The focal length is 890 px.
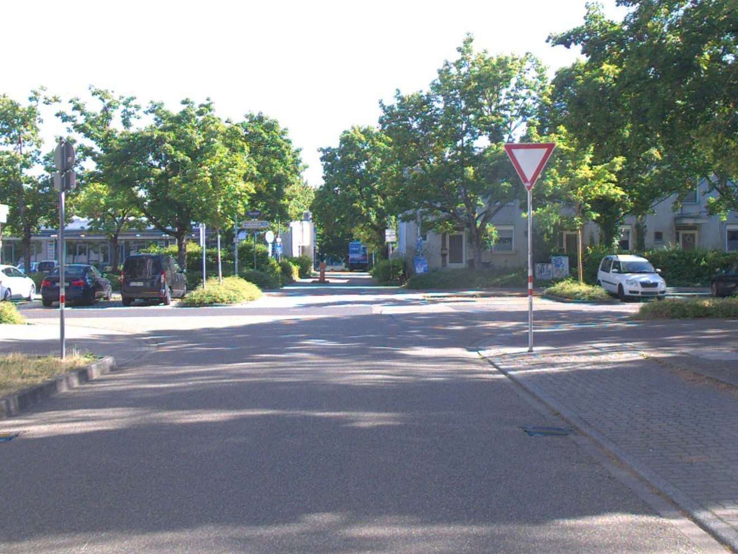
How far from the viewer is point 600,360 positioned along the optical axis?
40.9ft

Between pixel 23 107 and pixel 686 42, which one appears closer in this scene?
pixel 686 42

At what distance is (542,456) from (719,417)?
2241 millimetres

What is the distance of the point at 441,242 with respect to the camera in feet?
171

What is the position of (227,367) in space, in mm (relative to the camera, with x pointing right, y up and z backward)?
(-2039, -1243, -13029)

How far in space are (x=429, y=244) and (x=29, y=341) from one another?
36.2m

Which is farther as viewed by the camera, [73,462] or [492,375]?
[492,375]

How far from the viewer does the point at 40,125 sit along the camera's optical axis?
139 ft

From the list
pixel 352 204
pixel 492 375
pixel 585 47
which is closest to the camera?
pixel 492 375

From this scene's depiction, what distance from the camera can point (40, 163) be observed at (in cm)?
4298

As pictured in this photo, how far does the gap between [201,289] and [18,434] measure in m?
25.0

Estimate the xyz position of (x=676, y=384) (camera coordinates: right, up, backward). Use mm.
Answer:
(3528, -1172, -10234)

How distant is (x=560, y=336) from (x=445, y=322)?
15.8ft

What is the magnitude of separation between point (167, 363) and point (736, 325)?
10.3 metres

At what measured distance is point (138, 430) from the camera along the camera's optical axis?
834 centimetres

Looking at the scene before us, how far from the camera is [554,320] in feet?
70.8

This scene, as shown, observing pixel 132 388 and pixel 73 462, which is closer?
pixel 73 462

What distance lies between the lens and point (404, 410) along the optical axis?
30.2 feet

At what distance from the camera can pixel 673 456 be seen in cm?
699

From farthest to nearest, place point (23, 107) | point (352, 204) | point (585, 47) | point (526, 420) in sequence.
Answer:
point (352, 204) > point (23, 107) > point (585, 47) > point (526, 420)

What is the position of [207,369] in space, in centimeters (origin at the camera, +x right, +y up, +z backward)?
(-234, -127, -1304)

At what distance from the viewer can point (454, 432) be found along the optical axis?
26.2 feet

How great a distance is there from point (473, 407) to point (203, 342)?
874 centimetres
